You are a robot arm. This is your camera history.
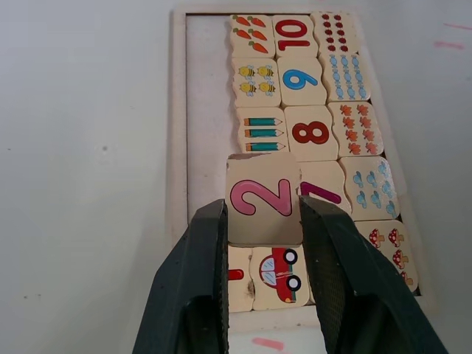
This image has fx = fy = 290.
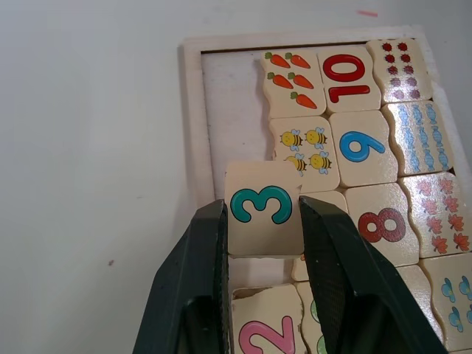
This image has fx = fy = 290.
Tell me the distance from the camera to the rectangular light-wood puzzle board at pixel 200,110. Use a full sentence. The distance from the camera to the rectangular light-wood puzzle board at pixel 200,110 is 13.5 cm.
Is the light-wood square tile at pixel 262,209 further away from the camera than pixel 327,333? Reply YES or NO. YES.
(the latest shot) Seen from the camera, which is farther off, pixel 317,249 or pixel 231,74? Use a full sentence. Given pixel 317,249 and pixel 231,74, the farther one from the lens is pixel 231,74.
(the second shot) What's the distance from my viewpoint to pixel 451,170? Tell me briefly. Pixel 451,170 sits 13.4 cm from the camera.
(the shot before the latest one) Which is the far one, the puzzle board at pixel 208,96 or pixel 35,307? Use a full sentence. For the puzzle board at pixel 208,96 versus pixel 35,307, the deeper object is the puzzle board at pixel 208,96.
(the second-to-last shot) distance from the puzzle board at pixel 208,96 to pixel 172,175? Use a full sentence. The distance separating the puzzle board at pixel 208,96 and pixel 172,175 is roughly 5.3 cm.
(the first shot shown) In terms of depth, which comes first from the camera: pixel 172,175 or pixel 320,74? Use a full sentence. Looking at pixel 172,175 and pixel 320,74, what sits nearer the lens is pixel 172,175.
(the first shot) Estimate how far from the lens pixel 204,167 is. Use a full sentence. From where the picture was taken, pixel 204,167 is about 15.6 cm away.
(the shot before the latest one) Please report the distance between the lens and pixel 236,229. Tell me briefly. The photo places pixel 236,229 at a depth of 9.5 cm.
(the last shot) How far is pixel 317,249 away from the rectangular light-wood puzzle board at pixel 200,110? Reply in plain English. Straight-line distance, pixel 317,249 to the rectangular light-wood puzzle board at pixel 200,110: 8.3 cm.
